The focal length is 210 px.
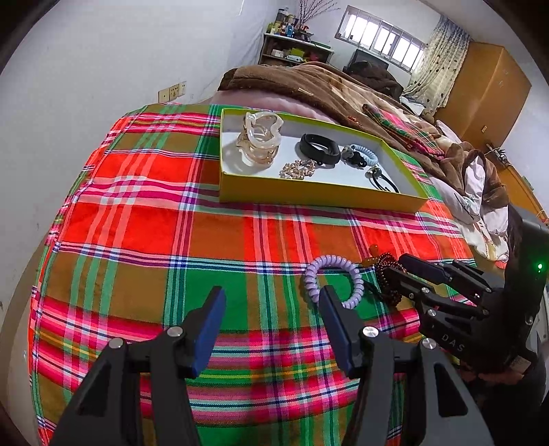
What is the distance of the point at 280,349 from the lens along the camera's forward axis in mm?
128

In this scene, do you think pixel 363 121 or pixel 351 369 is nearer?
pixel 351 369

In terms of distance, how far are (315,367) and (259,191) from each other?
147 millimetres

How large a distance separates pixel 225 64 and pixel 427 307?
1.842 m

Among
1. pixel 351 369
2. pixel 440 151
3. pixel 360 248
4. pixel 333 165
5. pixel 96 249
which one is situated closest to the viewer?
pixel 351 369

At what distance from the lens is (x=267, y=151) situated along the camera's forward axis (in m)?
0.205

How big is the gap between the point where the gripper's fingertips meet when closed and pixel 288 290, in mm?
28

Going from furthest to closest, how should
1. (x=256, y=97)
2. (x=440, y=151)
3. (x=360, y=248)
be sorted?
(x=440, y=151) → (x=256, y=97) → (x=360, y=248)

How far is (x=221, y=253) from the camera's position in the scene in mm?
158

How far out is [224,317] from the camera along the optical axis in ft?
0.432

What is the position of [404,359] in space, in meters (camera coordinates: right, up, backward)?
(0.053, -0.049, -0.060)

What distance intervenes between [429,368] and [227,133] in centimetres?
30.5

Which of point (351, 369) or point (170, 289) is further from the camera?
point (170, 289)

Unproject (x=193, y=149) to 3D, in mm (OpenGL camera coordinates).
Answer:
(-93, 102, -224)

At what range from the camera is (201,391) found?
3.83 inches

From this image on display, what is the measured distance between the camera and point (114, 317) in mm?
107

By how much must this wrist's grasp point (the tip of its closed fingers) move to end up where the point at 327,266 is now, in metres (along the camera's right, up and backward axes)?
(0.048, 0.009, -0.044)

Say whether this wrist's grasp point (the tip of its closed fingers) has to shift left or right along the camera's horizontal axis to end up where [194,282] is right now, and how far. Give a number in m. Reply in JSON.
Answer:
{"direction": "left", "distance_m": 0.054}

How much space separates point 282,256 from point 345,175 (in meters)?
0.157

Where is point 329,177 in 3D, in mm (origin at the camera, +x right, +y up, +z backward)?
(72, 72, -246)

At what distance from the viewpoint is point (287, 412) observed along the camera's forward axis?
9.8cm

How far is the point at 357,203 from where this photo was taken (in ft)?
0.718

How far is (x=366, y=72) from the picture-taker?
152.9cm

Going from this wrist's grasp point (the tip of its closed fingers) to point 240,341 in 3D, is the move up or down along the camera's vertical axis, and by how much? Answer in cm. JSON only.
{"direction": "down", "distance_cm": 3.4}

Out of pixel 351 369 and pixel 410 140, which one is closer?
pixel 351 369

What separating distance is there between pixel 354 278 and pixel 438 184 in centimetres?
58.8
